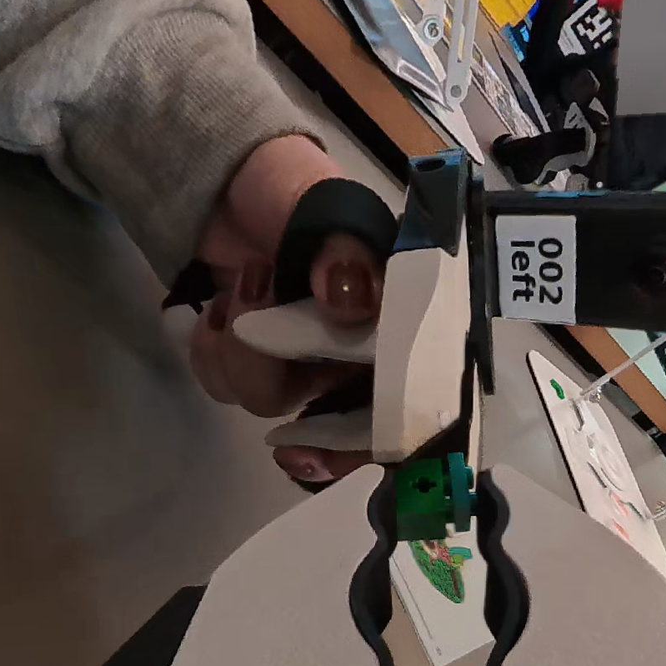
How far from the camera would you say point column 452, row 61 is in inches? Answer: The depth is 25.7 in.
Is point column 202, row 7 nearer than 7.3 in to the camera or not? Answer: No.
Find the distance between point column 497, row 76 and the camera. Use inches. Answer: Somewhere near 49.1 in.
